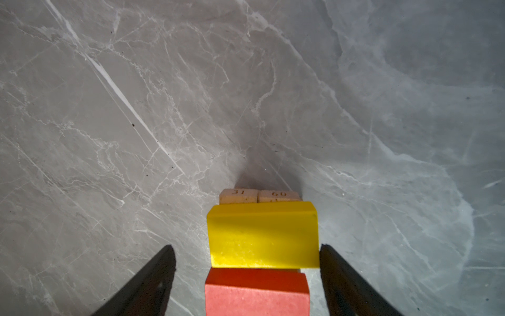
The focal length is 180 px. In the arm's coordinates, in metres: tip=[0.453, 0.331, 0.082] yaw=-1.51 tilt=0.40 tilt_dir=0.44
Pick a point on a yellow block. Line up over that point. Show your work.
Yellow block: pixel (262, 235)
Where the gripper would land: (245, 251)
Error right in the picture ≈ 0.009 m
Error up in the picture ≈ 0.009 m
Picture right, in the arm's axes = (cos(yaw), sin(yaw)) = (cos(-1.51), sin(-1.51)) = (0.061, -0.998)
Picture up, in the arm's axes = (-sin(yaw), cos(yaw)) = (0.998, 0.061)
Move = error right × picture right + error up × picture up = 0.009 × (0.061, -0.998) + 0.009 × (0.998, 0.061) = (0.010, -0.008) m
Target = tip + move = (0.453, 0.331) + (0.010, -0.008) = (0.463, 0.323) m
Distance to move = √(0.010² + (-0.008)²) = 0.013 m
Lined up already (within 0.02 m)? 0.013 < 0.02, so yes
